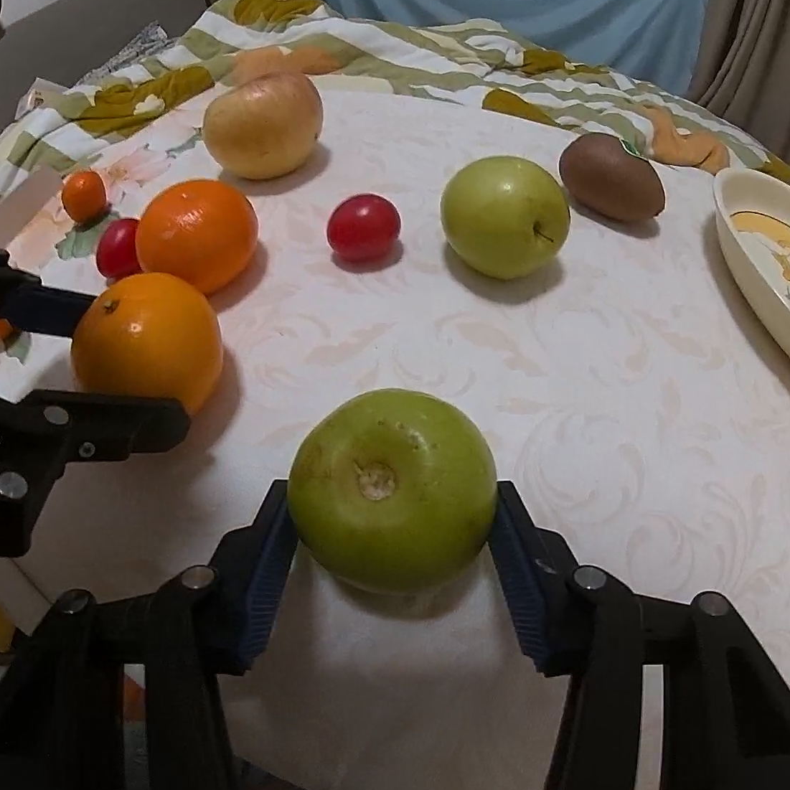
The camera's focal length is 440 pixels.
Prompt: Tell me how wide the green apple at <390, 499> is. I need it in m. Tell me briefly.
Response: Best guess: 0.048 meters.

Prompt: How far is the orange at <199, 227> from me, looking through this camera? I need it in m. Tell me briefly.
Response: Around 0.160 meters.

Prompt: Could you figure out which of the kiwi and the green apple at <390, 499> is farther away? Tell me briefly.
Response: The more distant is the kiwi.

